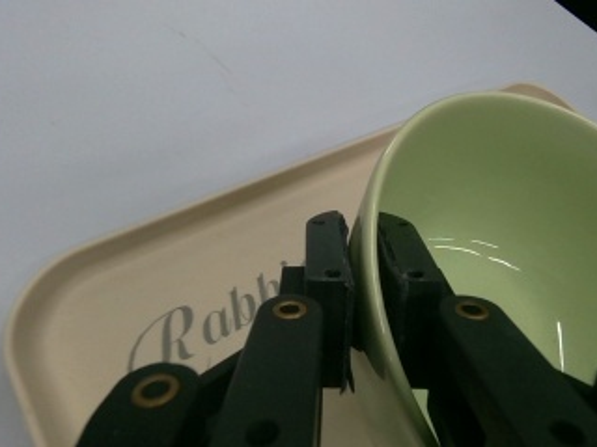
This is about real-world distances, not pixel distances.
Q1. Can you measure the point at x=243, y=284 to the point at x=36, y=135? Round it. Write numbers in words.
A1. Twelve centimetres

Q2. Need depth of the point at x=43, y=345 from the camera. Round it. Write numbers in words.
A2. Fifteen centimetres

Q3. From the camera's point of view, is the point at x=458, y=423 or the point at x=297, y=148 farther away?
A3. The point at x=297, y=148

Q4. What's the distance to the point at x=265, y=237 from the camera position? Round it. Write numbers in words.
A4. Nineteen centimetres

